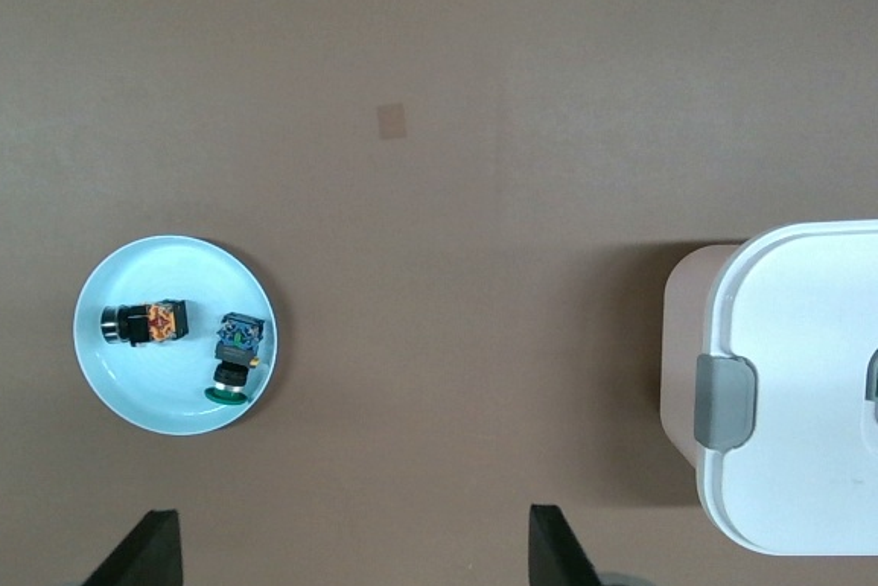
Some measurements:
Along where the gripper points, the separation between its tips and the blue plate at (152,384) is 38.6 centimetres.
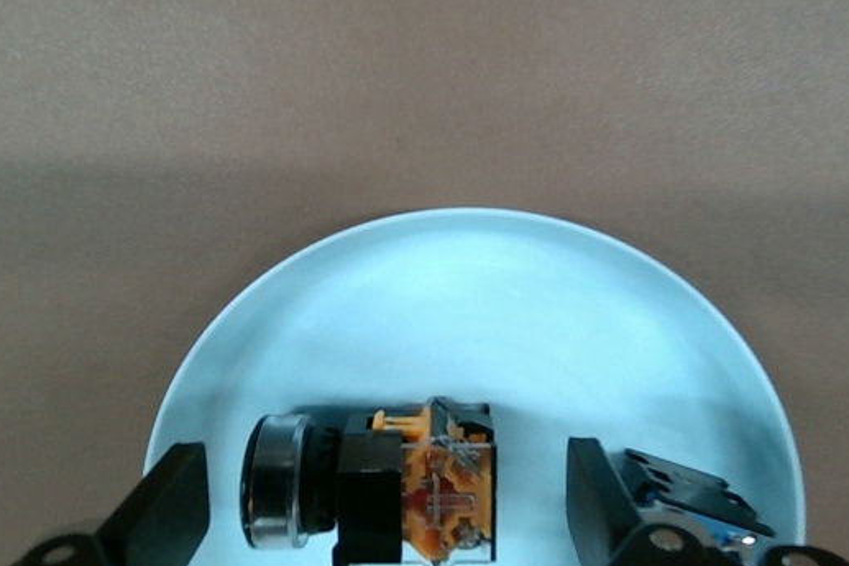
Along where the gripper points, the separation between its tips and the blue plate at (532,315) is 2.4 centimetres.
